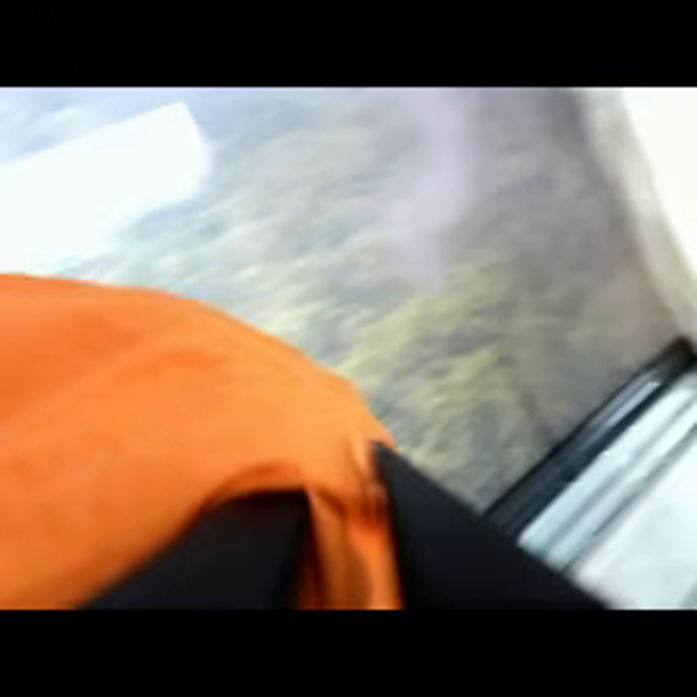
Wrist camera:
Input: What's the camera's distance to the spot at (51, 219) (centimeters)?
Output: About 40.2cm from the camera.
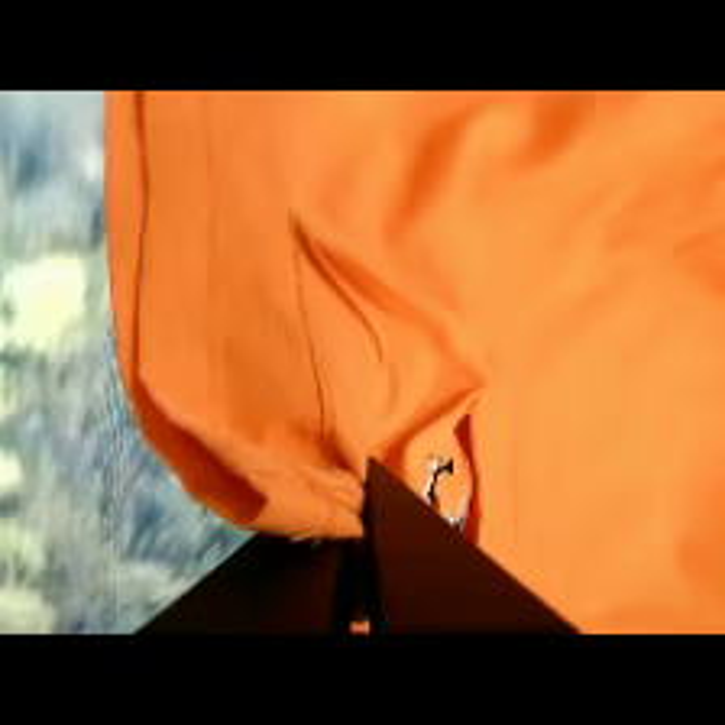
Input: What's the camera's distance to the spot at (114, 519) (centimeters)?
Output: About 25.7cm from the camera.
